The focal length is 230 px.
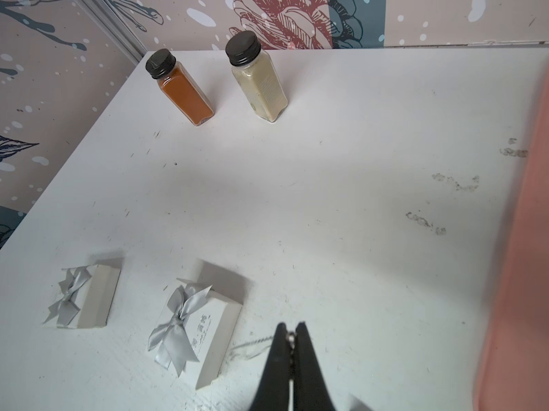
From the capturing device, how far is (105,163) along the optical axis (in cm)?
49.1

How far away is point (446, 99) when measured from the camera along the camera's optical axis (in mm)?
269

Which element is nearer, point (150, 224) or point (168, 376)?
point (168, 376)

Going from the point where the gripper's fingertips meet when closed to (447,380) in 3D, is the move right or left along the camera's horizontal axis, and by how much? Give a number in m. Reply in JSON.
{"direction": "right", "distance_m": 0.133}

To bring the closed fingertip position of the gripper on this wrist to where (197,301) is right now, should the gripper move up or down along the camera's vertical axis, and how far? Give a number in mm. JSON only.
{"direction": "down", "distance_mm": 43}

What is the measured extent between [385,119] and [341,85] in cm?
9.1

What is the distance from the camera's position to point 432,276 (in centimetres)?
20.9

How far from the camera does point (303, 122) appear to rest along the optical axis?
0.340 meters

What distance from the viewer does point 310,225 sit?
275 mm

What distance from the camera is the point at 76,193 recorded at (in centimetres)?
48.8

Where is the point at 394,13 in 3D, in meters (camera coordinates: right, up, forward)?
(0.177, 0.265, 0.325)

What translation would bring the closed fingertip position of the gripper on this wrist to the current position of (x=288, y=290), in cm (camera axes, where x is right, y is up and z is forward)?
(0.9, -3.8, 16.1)

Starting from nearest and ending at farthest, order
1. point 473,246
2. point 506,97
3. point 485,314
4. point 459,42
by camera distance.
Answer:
point 485,314
point 473,246
point 506,97
point 459,42

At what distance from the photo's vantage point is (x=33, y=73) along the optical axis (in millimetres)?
528

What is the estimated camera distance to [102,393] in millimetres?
296

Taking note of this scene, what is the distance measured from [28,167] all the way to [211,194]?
50.3 centimetres

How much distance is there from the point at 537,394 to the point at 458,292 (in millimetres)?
74

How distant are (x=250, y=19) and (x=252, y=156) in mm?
275

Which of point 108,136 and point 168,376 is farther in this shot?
point 108,136

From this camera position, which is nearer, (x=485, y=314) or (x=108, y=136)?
(x=485, y=314)

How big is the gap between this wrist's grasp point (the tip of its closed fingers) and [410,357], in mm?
166

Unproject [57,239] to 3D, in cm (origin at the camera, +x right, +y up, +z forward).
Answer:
(-39.1, -5.7, 45.0)

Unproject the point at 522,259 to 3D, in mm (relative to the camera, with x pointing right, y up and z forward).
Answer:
(213, -43, 183)

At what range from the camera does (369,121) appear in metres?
0.299

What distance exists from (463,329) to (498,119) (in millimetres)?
214

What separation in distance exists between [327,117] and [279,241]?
0.179 meters

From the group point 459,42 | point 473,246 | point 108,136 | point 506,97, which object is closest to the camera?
point 473,246
